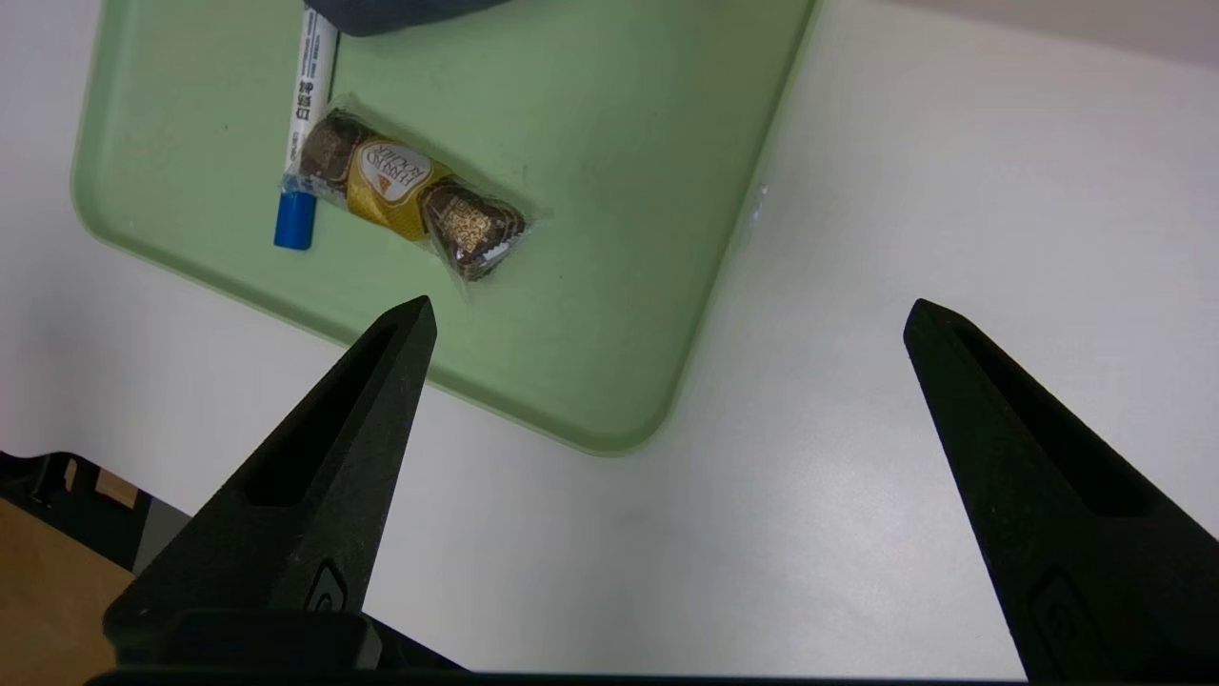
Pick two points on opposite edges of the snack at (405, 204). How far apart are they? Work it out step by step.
Real size ≈ 3.8 cm
Edges: (392, 230), (429, 158)
Size in pixels = √((429 − 392)² + (230 − 158)²) = 81 px
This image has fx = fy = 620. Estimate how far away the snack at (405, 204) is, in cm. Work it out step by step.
Distance = focal length × real size / size in pixels = 620 × 3.8 / 81 = 29.1 cm
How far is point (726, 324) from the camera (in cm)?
28.1
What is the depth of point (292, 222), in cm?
32.1
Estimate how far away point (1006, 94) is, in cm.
24.7
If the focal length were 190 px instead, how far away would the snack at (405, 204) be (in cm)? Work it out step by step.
Distance = focal length × real size / size in pixels = 190 × 3.8 / 81 = 8.9 cm
